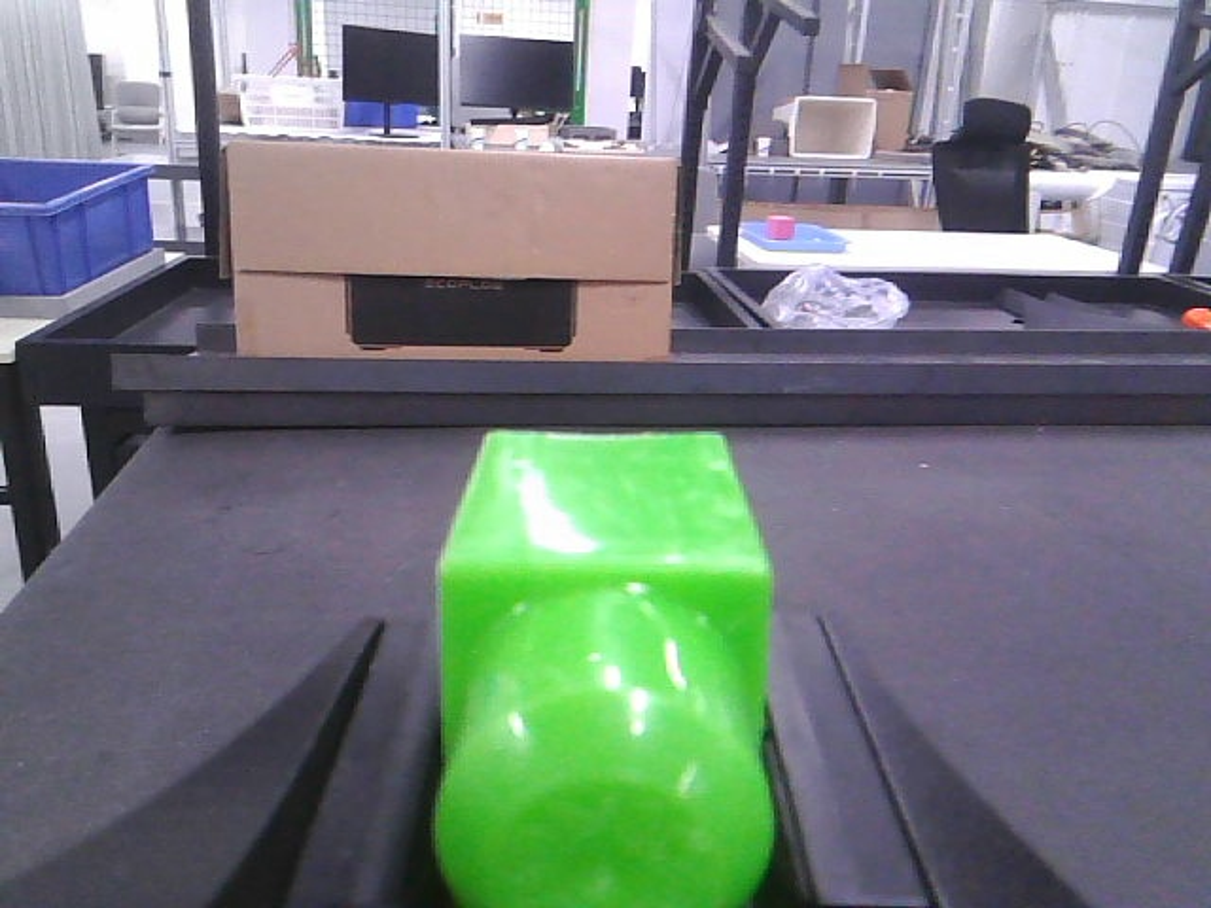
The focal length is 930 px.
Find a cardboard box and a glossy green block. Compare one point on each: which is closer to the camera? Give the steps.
Cardboard box: pixel (449, 244), depth: about 95.7 cm
Glossy green block: pixel (606, 549), depth: about 9.0 cm
Comparison: 9.0 < 95.7
Closer: glossy green block
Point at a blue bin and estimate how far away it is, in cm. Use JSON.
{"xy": [76, 218], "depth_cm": 147.9}
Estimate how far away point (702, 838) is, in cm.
7.7
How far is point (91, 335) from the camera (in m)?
1.42
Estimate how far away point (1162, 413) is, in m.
1.10
